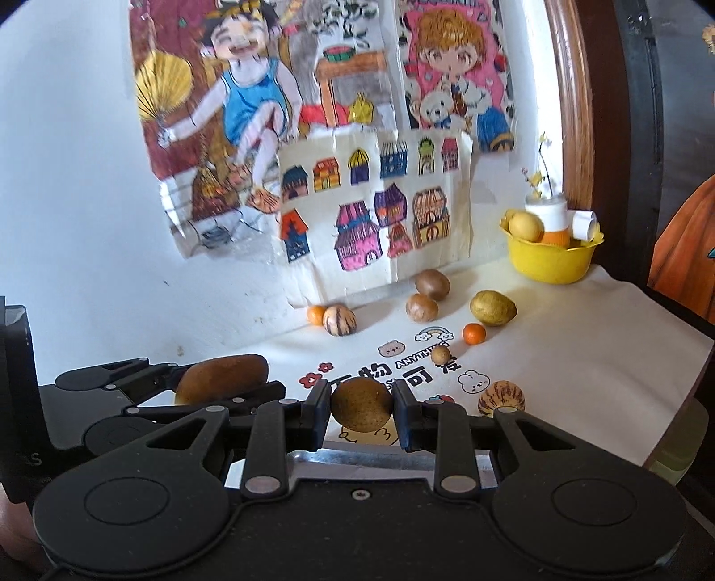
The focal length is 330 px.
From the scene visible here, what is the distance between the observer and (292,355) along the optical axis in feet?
1.665

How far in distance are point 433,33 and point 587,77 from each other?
31.3cm

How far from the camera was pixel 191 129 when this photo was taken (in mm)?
362

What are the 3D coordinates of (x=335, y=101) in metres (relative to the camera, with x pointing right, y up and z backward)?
(-0.038, 0.306, -0.427)

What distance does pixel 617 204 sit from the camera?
1.948 ft

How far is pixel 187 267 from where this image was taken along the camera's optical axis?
0.451 metres

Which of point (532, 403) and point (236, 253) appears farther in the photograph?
point (236, 253)

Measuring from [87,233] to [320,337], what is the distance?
1.342 feet

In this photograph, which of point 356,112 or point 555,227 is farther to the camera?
point 555,227

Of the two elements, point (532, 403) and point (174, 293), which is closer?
point (532, 403)

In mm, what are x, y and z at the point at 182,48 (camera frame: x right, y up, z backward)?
(-242, 352, -300)

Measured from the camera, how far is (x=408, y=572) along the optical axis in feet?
0.120

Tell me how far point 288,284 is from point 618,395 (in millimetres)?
509

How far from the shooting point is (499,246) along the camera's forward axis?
674 mm

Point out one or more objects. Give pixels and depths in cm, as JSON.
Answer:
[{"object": "small round brown fruit", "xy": [361, 405], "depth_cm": 13.0}, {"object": "yellow bowl", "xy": [552, 264], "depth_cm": 51.7}]

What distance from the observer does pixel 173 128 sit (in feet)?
1.149

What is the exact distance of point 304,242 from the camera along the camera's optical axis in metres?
0.508

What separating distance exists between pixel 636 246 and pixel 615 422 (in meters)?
0.609
